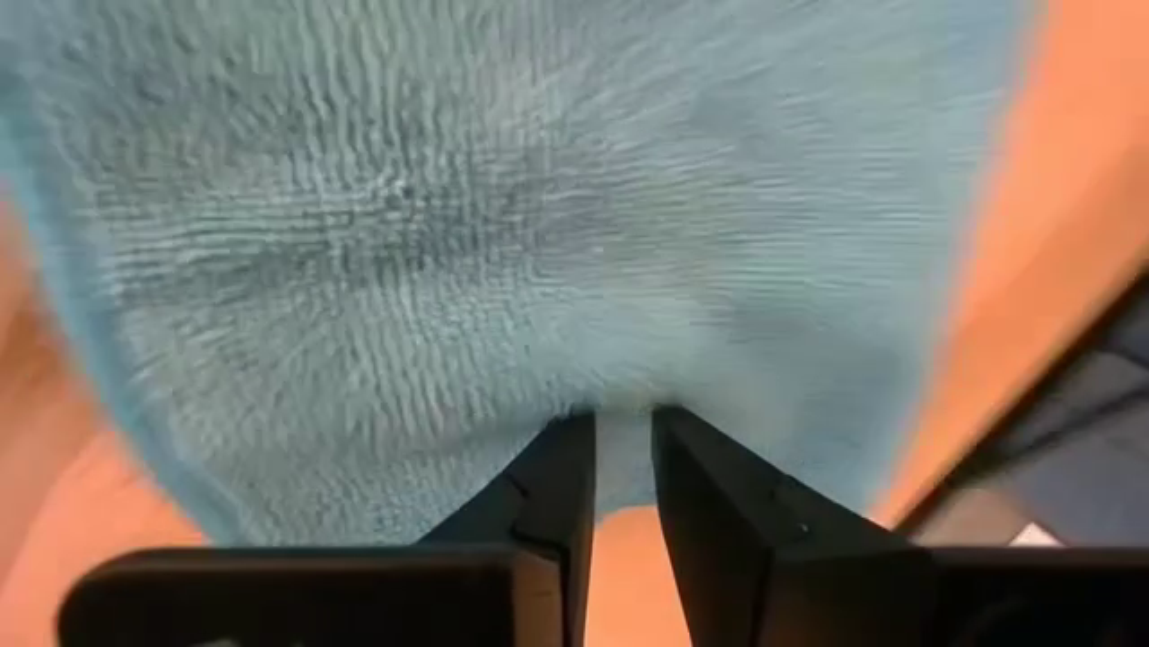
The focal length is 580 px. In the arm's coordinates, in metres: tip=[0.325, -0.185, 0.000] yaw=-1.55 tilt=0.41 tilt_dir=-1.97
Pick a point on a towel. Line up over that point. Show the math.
Towel: at (428, 223)
Going straight down, the gripper lands at: (612, 403)
Error right in the picture ≈ -0.031 m
Error up in the picture ≈ 0.042 m
Picture right, in the arm's axes = (cos(yaw), sin(yaw)) = (cos(-1.55), sin(-1.55)) = (0.021, -1.000)
Picture up, in the arm's axes = (-sin(yaw), cos(yaw)) = (1.000, 0.021)
Move = error right * picture right + error up * picture up = -0.031 * (0.021, -1.000) + 0.042 * (1.000, 0.021) = (0.041, 0.032) m
Goal = tip + move = (0.325, -0.185) + (0.041, 0.032) = (0.366, -0.153) m
Distance to move = sqrt(0.041^2 + 0.032^2) = 0.052 m
Lined up already (within 0.02 m)? 0.052 >= 0.02, so no
